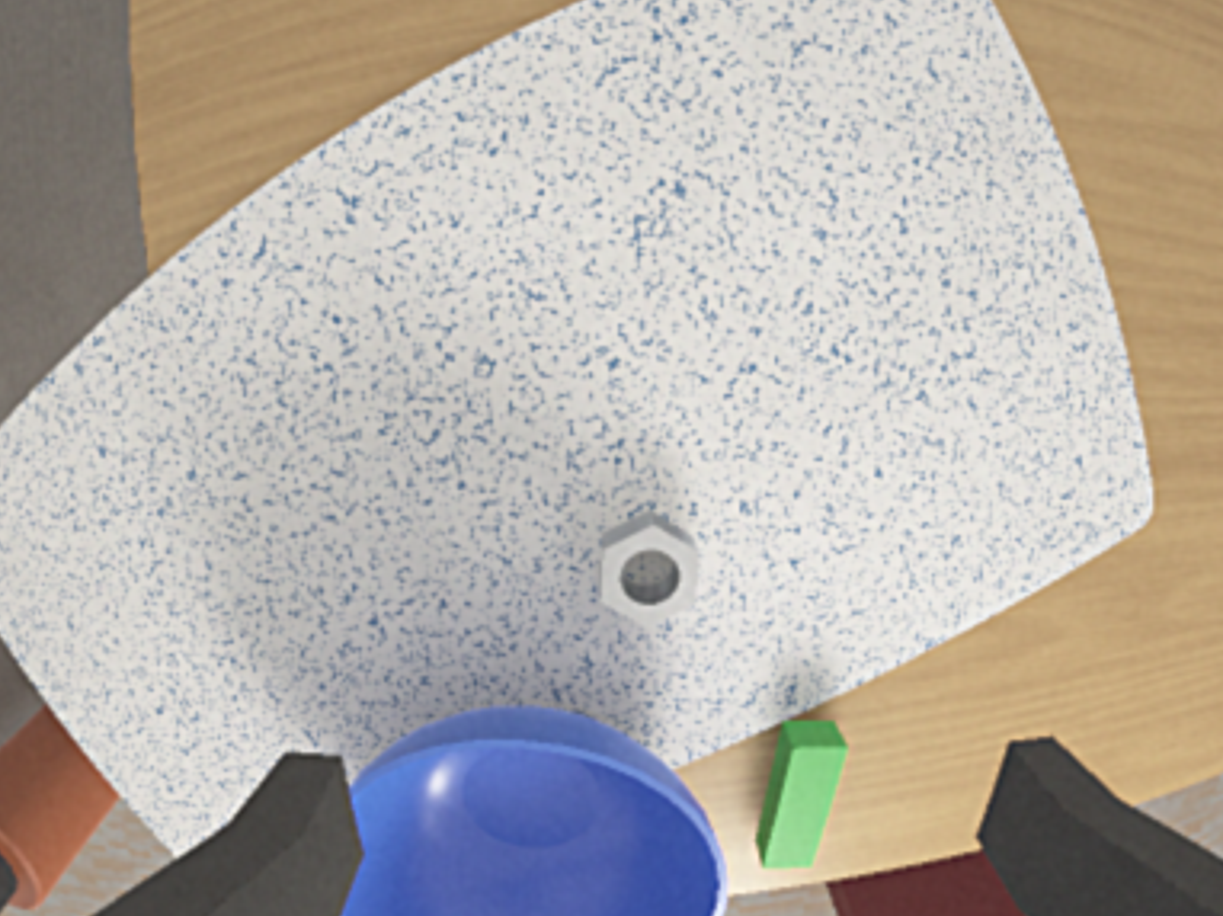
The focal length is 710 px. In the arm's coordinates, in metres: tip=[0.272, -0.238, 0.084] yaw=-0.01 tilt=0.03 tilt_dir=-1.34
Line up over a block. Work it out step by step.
Block: pixel (798, 792)
Spot straight below the gripper: (633, 509)
Gap right in the picture ≈ 0.069 m
Gap up in the picture ≈ -0.111 m
Picture right, in the arm's axes = (cos(yaw), sin(yaw)) = (cos(-0.01), sin(-0.01)) = (1.000, -0.010)
Picture up, in the arm's axes = (-sin(yaw), cos(yaw)) = (0.010, 1.000)
Move = gap right × picture right + gap up × picture up = 0.069 × (1.000, -0.010) + (-0.111) × (0.010, 1.000) = (0.068, -0.112) m
Goal = tip + move = (0.272, -0.238) + (0.068, -0.112) = (0.340, -0.350) m
Length of the move = √(0.068² + (-0.112)²) = 0.131 m
Lined up before moving (within 0.02 m)? 0.131 ≥ 0.02, so no
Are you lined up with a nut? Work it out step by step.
Nut: pixel (657, 594)
Spot straight below the gripper: (633, 509)
Gap right in the picture ≈ 0.008 m
Gap up in the picture ≈ -0.028 m
Picture right, in the arm's axes = (cos(yaw), sin(yaw)) = (cos(-0.01), sin(-0.01)) = (1.000, -0.010)
Picture up, in the arm's axes = (-sin(yaw), cos(yaw)) = (0.010, 1.000)
Move = gap right × picture right + gap up × picture up = 0.008 × (1.000, -0.010) + (-0.028) × (0.010, 1.000) = (0.008, -0.028) m
Goal = tip + move = (0.272, -0.238) + (0.008, -0.028) = (0.280, -0.266) m
Length of the move = √(0.008² + (-0.028)²) = 0.029 m
Lined up (within 0.02 m)? 0.029 ≥ 0.02, so no
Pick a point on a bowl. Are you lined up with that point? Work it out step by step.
Bowl: pixel (533, 859)
Spot straight below the gripper: (633, 509)
Gap right in the picture ≈ -0.040 m
Gap up in the picture ≈ -0.161 m
Picture right, in the arm's axes = (cos(yaw), sin(yaw)) = (cos(-0.01), sin(-0.01)) = (1.000, -0.010)
Picture up, in the arm's axes = (-sin(yaw), cos(yaw)) = (0.010, 1.000)
Move = gap right × picture right + gap up × picture up = -0.040 × (1.000, -0.010) + (-0.161) × (0.010, 1.000) = (-0.042, -0.161) m
Goal = tip + move = (0.272, -0.238) + (-0.042, -0.161) = (0.230, -0.399) m
Length of the move = √((-0.042)² + (-0.161)²) = 0.166 m
Lined up (within 0.02 m)? 0.166 ≥ 0.02, so no
